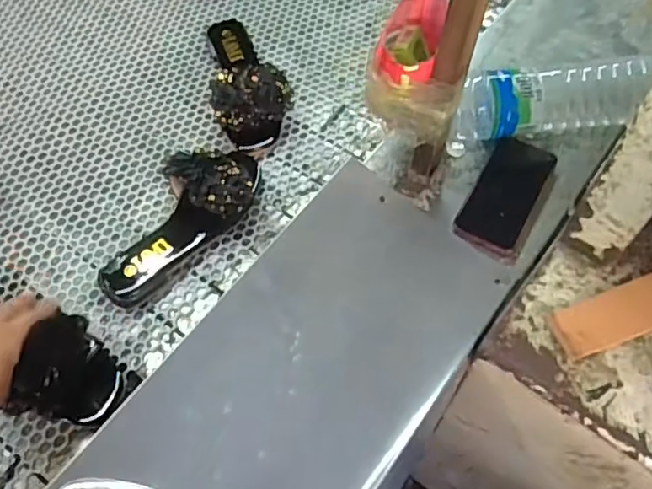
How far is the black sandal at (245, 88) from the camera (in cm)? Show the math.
Opposite edges: (207, 37), (282, 126)
Real span ~ 16.2 cm
Span in pixels = sqrt((282 - 207)**2 + (126 - 37)**2) = 116 px
Focal length ~ 590 px
Distance from the camera = focal length * real span / span in pixels = 590 * 16.2 / 116 = 82.4 cm
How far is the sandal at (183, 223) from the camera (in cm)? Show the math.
Opposite edges: (228, 152), (133, 306)
Real span ~ 21.9 cm
Span in pixels = sqrt((228 - 133)**2 + (306 - 152)**2) = 181 px
Distance from the camera = focal length * real span / span in pixels = 590 * 21.9 / 181 = 71.4 cm
